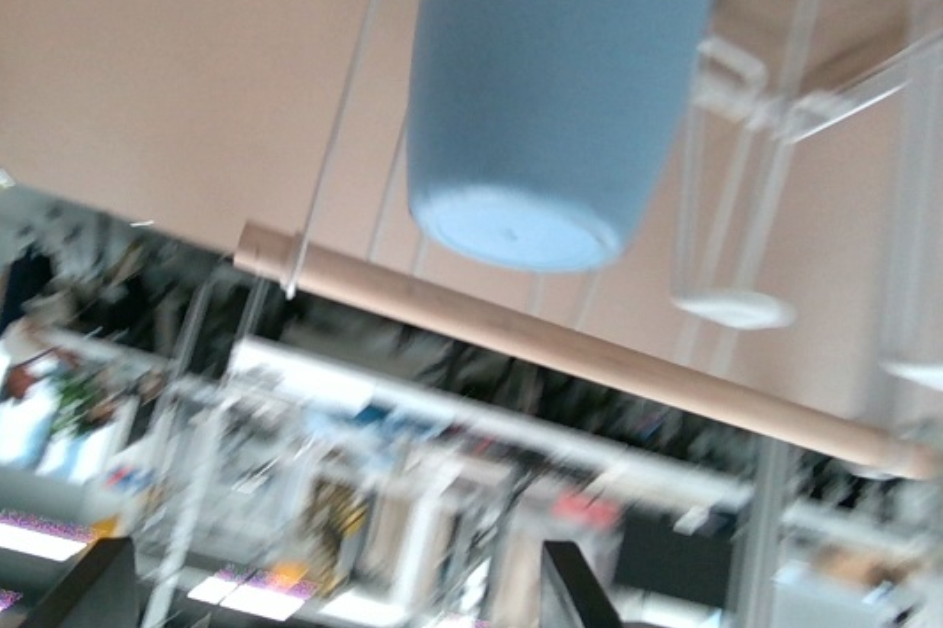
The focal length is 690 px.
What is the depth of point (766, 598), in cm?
95.1
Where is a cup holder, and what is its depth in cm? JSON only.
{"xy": [731, 307], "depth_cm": 18.2}
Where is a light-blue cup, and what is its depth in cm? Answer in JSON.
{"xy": [564, 68], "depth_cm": 13.8}
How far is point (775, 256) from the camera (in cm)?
50.1
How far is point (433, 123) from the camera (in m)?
0.15
